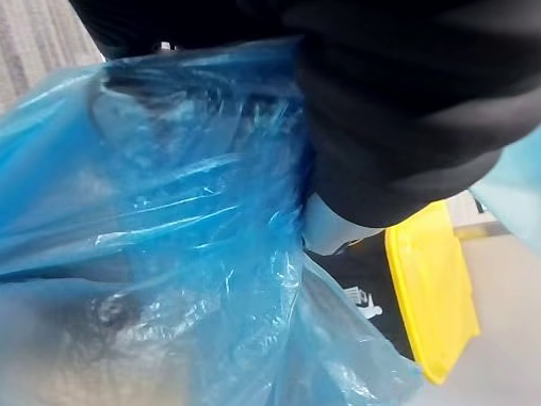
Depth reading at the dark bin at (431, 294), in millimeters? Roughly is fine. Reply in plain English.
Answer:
The camera's distance to the dark bin at (431, 294) comes out to 605 millimeters.
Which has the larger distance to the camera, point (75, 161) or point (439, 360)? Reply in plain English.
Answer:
Of point (75, 161) and point (439, 360), the more remote from the camera is point (439, 360).
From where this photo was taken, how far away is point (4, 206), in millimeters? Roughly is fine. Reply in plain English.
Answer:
In this image, the depth of point (4, 206) is roughly 110 millimeters.
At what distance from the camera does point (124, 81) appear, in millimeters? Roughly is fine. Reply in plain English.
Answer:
The depth of point (124, 81) is 96 millimeters.
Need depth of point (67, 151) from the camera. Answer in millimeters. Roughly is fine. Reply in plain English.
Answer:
Point (67, 151) sits 105 millimeters from the camera.
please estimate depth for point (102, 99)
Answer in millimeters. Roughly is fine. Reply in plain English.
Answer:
The image puts point (102, 99) at a depth of 99 millimeters.
